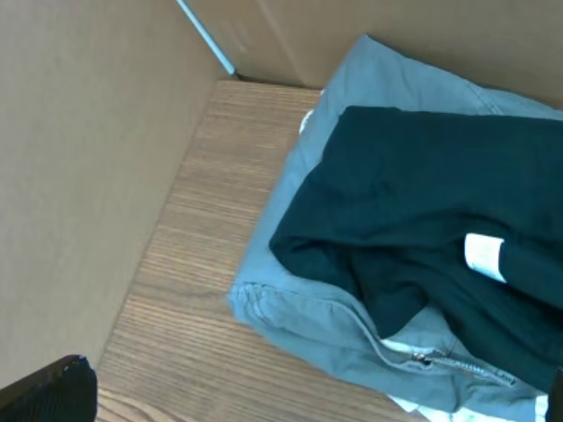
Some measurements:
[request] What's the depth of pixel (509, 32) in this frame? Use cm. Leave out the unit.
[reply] 36
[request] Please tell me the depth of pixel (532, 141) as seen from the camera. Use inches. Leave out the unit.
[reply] 13
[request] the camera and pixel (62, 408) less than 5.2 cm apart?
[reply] no
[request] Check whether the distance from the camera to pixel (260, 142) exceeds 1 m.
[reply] no
